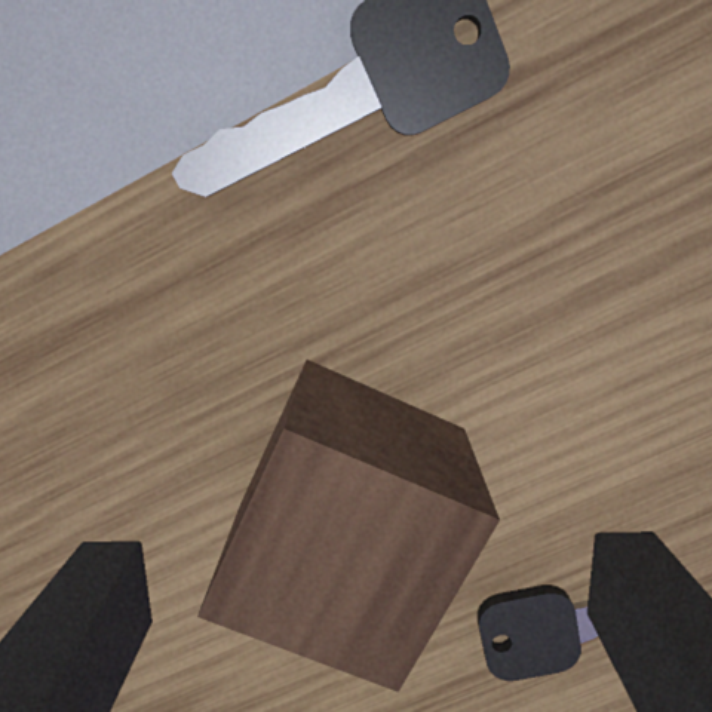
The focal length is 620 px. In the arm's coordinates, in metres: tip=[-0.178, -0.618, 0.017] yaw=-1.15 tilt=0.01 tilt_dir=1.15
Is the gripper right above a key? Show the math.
Key: at (533, 632)
Where the gripper would land: (368, 481)
Gap right in the picture ≈ 0.032 m
Gap up in the picture ≈ -0.032 m
Picture right, in the arm's axes = (cos(yaw), sin(yaw)) = (cos(-1.15), sin(-1.15)) = (0.408, -0.913)
Picture up, in the arm's axes = (-sin(yaw), cos(yaw)) = (0.913, 0.408)
Move = gap right * picture right + gap up * picture up = 0.032 * (0.408, -0.913) + (-0.032) * (0.913, 0.408) = (-0.016, -0.042) m
Goal = tip + move = (-0.178, -0.618) + (-0.016, -0.042) = (-0.194, -0.660) m
Length of the move = sqrt((-0.016)^2 + (-0.042)^2) = 0.045 m
Lined up (within 0.02 m)? 0.045 >= 0.02, so no
